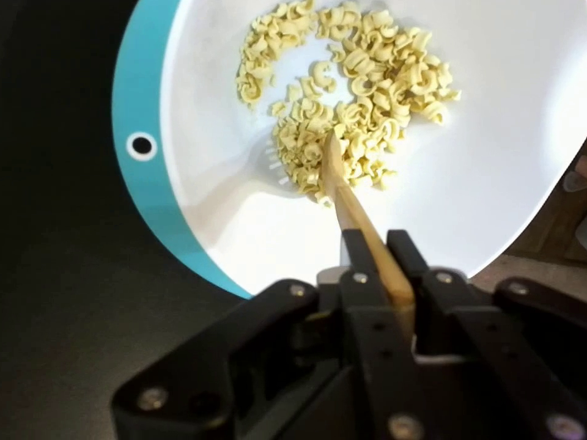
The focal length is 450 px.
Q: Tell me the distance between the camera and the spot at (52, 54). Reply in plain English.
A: That's 13.3 inches.
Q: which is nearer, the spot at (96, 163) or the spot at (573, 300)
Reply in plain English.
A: I'd say the spot at (573, 300).
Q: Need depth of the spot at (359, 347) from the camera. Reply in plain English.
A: 3.6 inches or so.
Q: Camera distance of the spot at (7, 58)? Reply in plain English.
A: The spot at (7, 58) sits about 13.0 inches away.
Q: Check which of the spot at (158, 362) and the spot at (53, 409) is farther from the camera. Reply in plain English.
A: The spot at (53, 409), I'd say.
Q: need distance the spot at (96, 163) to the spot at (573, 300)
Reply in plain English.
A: 14.1 inches
